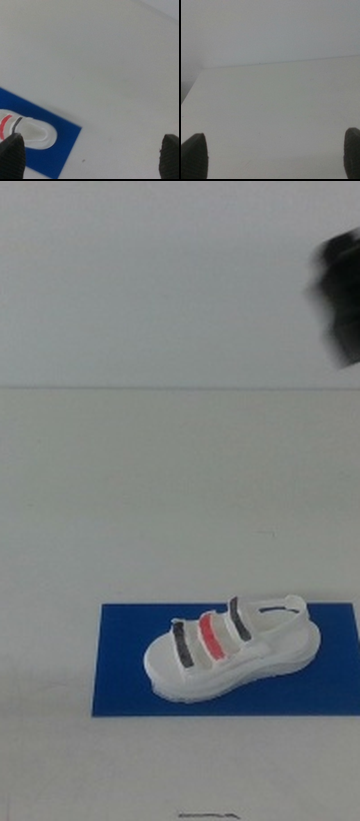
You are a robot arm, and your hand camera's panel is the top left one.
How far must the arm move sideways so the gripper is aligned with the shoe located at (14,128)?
From here, 12 centimeters left.
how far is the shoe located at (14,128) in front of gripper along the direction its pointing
Approximately 23 centimeters.
